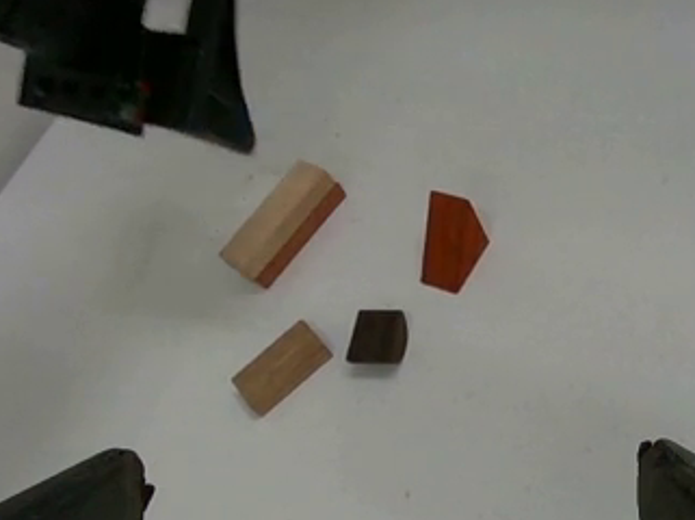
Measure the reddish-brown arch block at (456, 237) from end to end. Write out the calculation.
Physical size: about 5.7 cm
Endpoints: (451, 291), (461, 199)
Size in pixels = sqrt((461 - 451)^2 + (291 - 199)^2) = 93 px
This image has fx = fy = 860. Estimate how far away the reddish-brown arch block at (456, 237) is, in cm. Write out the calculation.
Distance from the camera = focal length * physical size / size in pixels = 860 * 5.7 / 93 = 52.7 cm
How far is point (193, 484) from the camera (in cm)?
52.6
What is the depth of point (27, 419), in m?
0.611
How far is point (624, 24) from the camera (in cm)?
59.1
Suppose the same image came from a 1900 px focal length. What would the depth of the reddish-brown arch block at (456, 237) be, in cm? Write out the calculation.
Distance from the camera = focal length * physical size / size in pixels = 1900 * 5.7 / 93 = 116.5 cm
